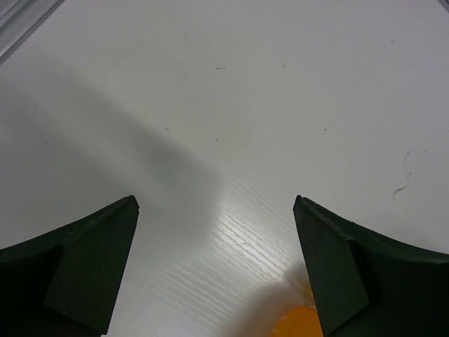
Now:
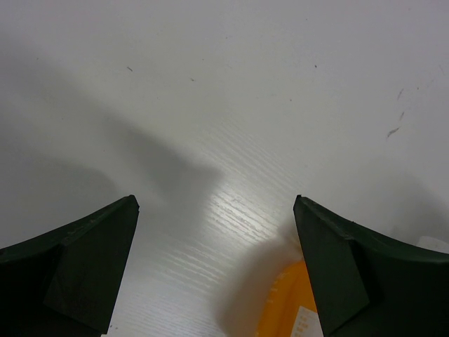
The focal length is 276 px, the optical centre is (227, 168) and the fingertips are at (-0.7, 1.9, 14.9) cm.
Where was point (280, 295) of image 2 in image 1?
[281, 334]
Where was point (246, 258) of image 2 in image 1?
[253, 298]
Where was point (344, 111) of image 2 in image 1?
[352, 168]
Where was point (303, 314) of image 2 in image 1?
out of view
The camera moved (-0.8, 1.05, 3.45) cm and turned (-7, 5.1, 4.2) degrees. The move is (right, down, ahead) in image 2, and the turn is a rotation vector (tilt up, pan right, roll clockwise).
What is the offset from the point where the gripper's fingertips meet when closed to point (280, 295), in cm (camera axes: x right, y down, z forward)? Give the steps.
Match in image 1: (281, 334)
Lens distortion: small
With the camera's turn undone = (281, 334) rotated by (7, -5.1, -4.2) degrees = (263, 286)
Parallax in x = 263 − 280 = -17 px
Pixels from centre = 263 − 227 = 36 px
Depth = (focal length × move right − pixels from centre × move ahead) ÷ parallax = (276 × (-0.8) − 36 × 3.45) ÷ (-17) = (-220.8 − 124.2) ÷ (-17) = -345 ÷ (-17) = 20.3 cm
Right of the camera = (x − centre x) × depth ÷ focal length = (280 − 227) × 20.3 ÷ 276 = 3.9 cm
Down from the camera = (y − centre y) × depth ÷ focal length = (295 − 168) × 20.3 ÷ 276 = 9.3 cm
Offset = (right, down, depth) − fingertips = (3.9, 9.3, 20.3) − (-0.7, 1.9, 14.9) = (4.6, 7.4, 5.4) cm
Would the fingertips close on that exact spot? no
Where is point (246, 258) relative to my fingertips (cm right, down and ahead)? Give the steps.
Match in image 1: (253, 298)
Lens distortion: small
With the camera's turn undone = (253, 298) rotated by (7, -5.1, -4.2) degrees = (235, 257)
Parallax in x = 235 − 246 = -11 px
Pixels from centre = 235 − 227 = 8 px
Depth = (focal length × move right − pixels from centre × move ahead) ÷ parallax = (276 × (-0.8) − 8 × 3.45) ÷ (-11) = (-220.8 − 27.6) ÷ (-11) = -248.4 ÷ (-11) = 22.6 cm
Right of the camera = (x − centre x) × depth ÷ focal length = (246 − 227) × 22.6 ÷ 276 = 1.6 cm
Down from the camera = (y − centre y) × depth ÷ focal length = (258 − 168) × 22.6 ÷ 276 = 7.4 cm
Offset = (right, down, depth) − fingertips = (1.6, 7.4, 22.6) − (-0.7, 1.9, 14.9) = (2.3, 5.5, 7.7) cm
Would the fingertips close on that exact spot? no
